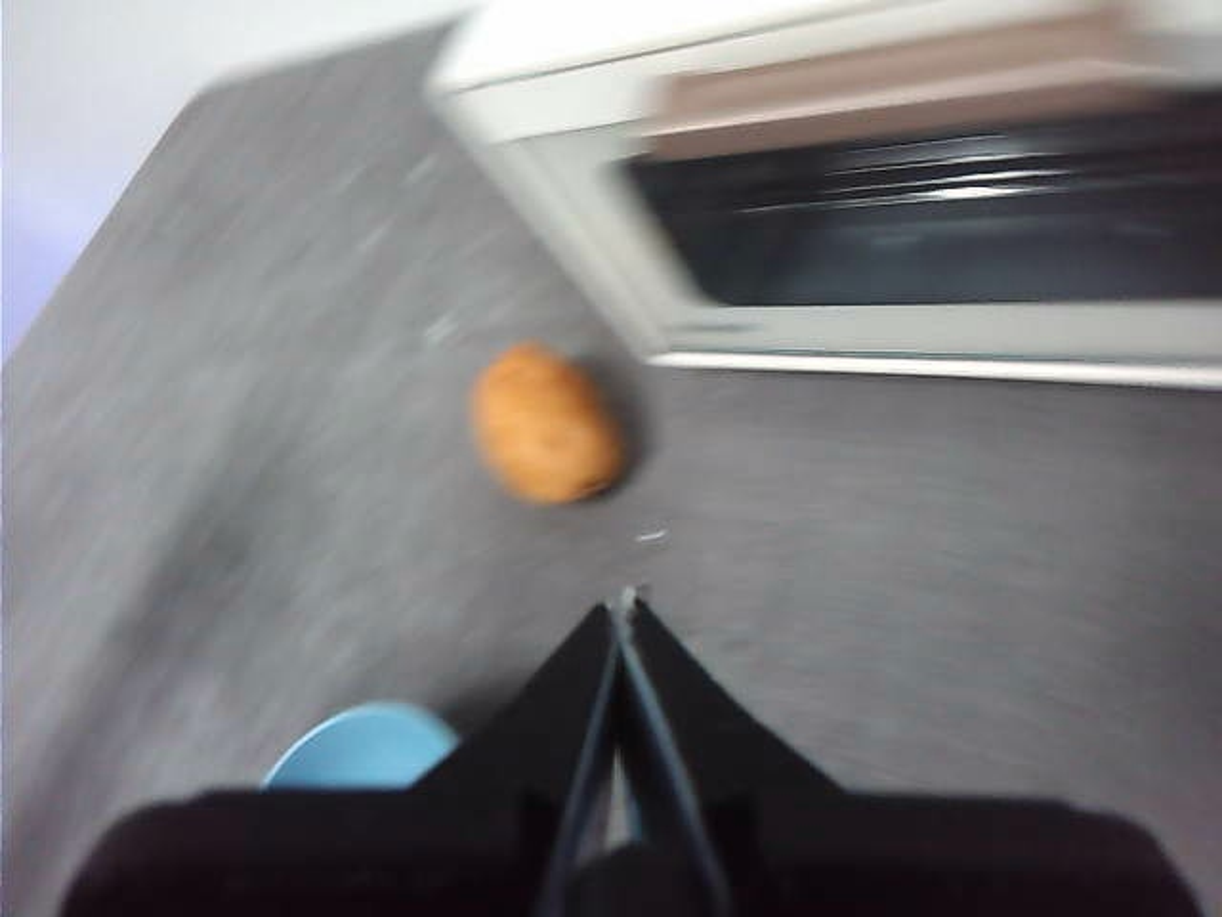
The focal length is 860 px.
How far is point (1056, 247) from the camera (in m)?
0.283
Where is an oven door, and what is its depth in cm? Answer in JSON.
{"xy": [917, 211], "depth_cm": 28.7}
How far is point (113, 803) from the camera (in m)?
0.462
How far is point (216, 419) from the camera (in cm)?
59.9
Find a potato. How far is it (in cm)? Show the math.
Location: (548, 426)
Opposite edges: (489, 366), (600, 491)
Apparent size = sqrt((600 - 489)^2 + (491 - 366)^2) = 167 px
Physical size: about 8.4 cm
Distance = focal length * physical size / apparent size = 860 * 8.4 / 167 = 43.3 cm
